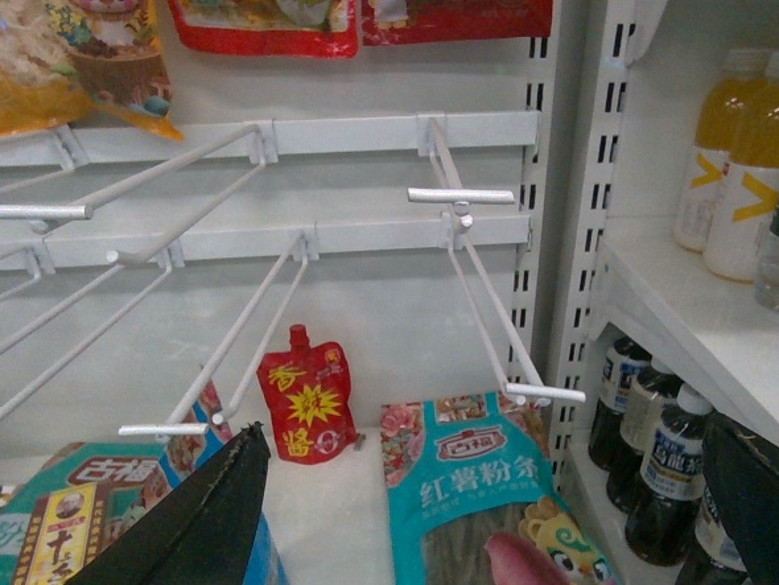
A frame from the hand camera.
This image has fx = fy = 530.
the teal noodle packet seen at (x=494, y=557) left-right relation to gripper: Right.
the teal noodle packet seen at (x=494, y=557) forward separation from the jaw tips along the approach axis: 21 cm.
